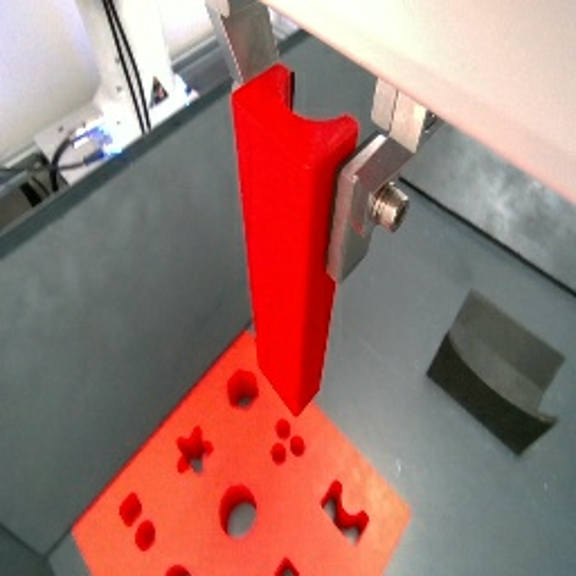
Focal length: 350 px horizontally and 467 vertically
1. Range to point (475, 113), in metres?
It's roughly 0.069 m from the lens.
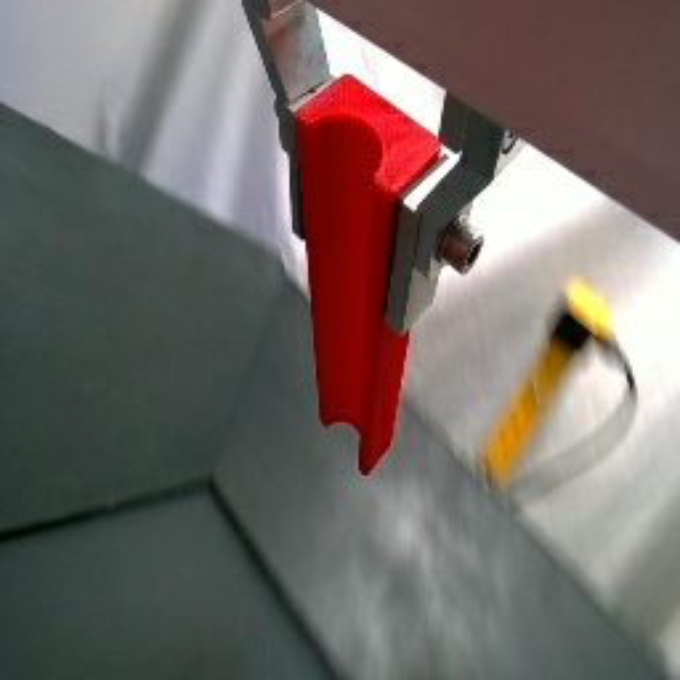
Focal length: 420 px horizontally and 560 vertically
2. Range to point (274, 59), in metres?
It's roughly 0.115 m from the lens.
